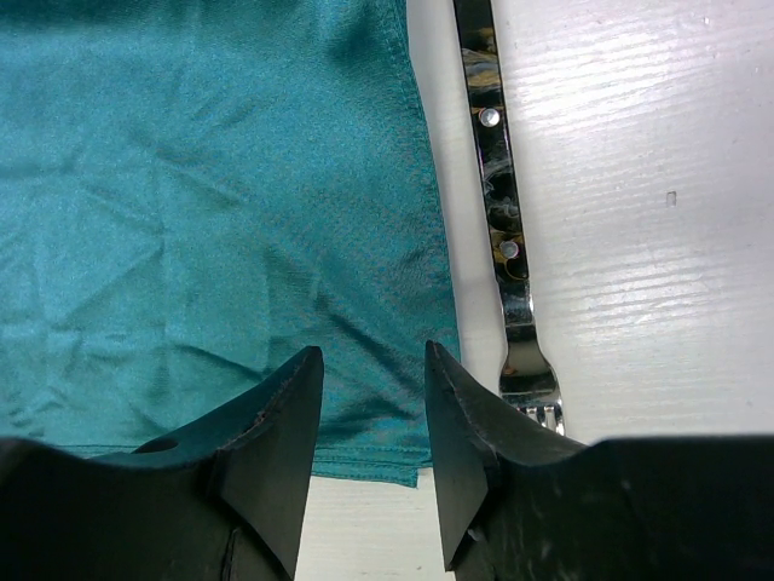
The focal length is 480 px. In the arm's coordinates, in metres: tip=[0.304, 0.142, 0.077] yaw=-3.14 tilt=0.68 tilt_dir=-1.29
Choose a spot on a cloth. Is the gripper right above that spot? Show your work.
Cloth: at (219, 194)
Going straight down, the gripper lands at: (404, 313)
Gap right in the image ≈ -0.079 m
Gap up in the image ≈ 0.049 m
Image right, in the arm's axes = (cos(yaw), sin(yaw)) = (cos(-3.14), sin(-3.14)) = (-1.000, -0.002)
Image up, in the arm's axes = (-sin(yaw), cos(yaw)) = (0.002, -1.000)
Move = gap right × image right + gap up × image up = -0.079 × (-1.000, -0.002) + 0.049 × (0.002, -1.000) = (0.079, -0.049) m
Target = tip + move = (0.304, 0.142) + (0.079, -0.049) = (0.383, 0.093) m
Length of the move = √(0.079² + (-0.049)²) = 0.093 m
Lined up (within 0.02 m)? 0.093 ≥ 0.02, so no
